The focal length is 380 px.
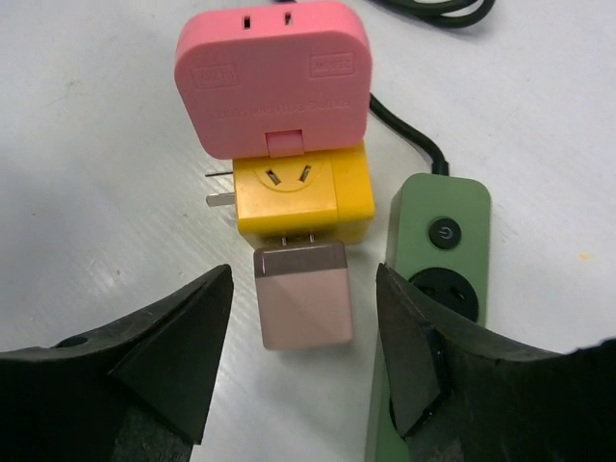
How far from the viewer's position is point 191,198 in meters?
0.222

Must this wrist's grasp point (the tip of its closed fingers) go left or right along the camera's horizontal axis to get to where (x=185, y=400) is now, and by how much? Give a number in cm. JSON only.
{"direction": "left", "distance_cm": 2.9}

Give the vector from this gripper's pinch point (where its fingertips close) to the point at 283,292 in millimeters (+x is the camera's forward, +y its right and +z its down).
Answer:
(13, -8, 9)

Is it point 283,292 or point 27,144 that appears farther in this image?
point 27,144

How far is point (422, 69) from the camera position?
0.788ft

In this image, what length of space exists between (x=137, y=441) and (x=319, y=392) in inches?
5.23

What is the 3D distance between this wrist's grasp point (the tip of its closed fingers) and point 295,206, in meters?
0.029

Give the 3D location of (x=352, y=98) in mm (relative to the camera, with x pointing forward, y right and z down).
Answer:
(134, 13, -46)

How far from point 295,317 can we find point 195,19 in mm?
116

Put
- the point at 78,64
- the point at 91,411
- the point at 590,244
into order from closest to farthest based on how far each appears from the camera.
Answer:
the point at 91,411, the point at 590,244, the point at 78,64

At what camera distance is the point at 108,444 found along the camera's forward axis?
0.068 meters

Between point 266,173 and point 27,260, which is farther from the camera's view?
point 27,260

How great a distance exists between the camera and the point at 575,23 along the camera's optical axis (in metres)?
0.247

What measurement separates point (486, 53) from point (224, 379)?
0.831ft

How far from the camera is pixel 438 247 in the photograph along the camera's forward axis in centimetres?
18.4

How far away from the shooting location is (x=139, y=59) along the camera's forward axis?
0.245m

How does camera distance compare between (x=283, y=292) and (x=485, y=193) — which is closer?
(x=283, y=292)

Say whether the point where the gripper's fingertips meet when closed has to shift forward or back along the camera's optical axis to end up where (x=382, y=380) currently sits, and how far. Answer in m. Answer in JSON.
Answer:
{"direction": "forward", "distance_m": 0.023}

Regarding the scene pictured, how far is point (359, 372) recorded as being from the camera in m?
0.198

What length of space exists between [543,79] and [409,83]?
85 millimetres

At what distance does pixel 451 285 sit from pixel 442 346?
109mm

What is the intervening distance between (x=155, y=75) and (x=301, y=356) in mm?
197

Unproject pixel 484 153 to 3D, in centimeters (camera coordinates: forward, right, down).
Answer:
(22.6, 10.2, -4.5)

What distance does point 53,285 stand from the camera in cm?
21.1

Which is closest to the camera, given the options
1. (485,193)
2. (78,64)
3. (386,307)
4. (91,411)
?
(91,411)

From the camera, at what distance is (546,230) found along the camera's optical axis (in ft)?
0.703

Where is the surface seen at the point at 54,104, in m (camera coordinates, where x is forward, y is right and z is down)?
(0.238, -0.166, -0.079)
